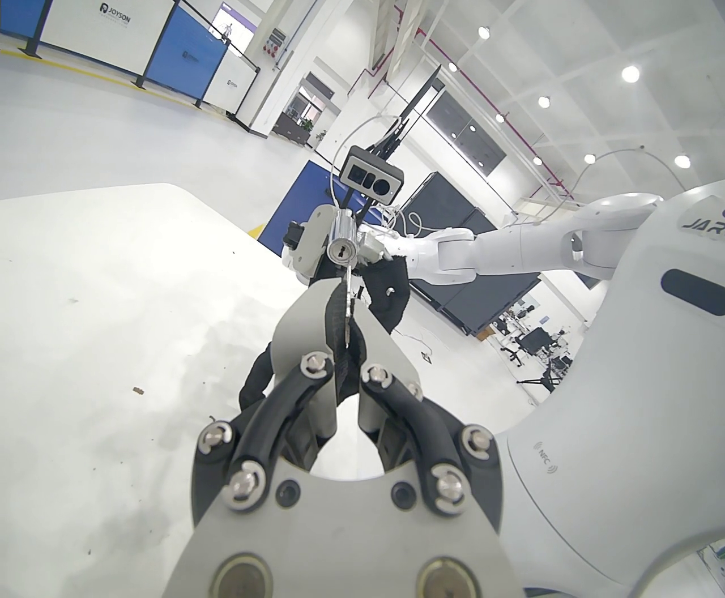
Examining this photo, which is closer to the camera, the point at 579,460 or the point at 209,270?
the point at 579,460

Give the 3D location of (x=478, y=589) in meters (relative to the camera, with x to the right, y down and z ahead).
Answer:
(0.024, 0.051, 0.044)

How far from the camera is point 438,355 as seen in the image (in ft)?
10.271

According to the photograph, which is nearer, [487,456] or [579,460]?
[487,456]

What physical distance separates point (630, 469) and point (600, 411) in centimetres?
5.8

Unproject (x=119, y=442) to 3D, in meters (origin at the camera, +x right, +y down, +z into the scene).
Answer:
(-0.202, 0.123, 0.227)

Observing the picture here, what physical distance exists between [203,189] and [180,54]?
2641mm

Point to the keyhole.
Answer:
(341, 252)

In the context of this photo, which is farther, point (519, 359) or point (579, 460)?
point (519, 359)

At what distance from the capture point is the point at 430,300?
4.743 meters

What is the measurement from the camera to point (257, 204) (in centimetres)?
289.8

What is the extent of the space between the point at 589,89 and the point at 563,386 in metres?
5.359

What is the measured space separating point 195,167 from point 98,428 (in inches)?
114.76

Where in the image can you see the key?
(349, 293)

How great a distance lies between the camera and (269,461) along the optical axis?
66 mm

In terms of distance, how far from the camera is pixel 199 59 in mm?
3543

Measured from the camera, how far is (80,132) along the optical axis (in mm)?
1636

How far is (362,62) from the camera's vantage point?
18.445 ft

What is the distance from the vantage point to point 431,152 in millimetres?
5727
